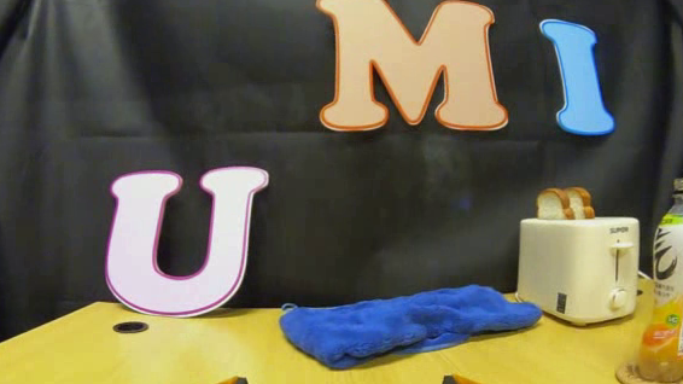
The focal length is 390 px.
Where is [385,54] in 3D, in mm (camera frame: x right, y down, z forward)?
(81, -291, 677)

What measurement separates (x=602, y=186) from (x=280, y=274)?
68.1 cm

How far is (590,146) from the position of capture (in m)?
0.70

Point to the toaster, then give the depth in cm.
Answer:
[579,267], 44.2 cm

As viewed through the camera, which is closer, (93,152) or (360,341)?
(360,341)

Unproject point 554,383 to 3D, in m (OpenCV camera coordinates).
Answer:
(0.201, 0.199, 0.281)

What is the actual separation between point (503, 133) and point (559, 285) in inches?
13.89

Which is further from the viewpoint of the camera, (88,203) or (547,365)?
(88,203)

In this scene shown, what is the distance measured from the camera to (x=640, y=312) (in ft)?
1.42

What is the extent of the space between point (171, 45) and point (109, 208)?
36.9 cm

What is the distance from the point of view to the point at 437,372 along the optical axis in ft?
1.15

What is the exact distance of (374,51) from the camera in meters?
0.68

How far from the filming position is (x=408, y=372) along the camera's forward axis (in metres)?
0.35

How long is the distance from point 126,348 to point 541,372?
483mm

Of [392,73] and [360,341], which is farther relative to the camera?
[392,73]

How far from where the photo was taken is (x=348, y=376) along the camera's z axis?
0.35 metres

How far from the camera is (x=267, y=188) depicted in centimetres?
66.0

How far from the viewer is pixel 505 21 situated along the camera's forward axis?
0.70 metres

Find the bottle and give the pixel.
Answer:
[678,286]
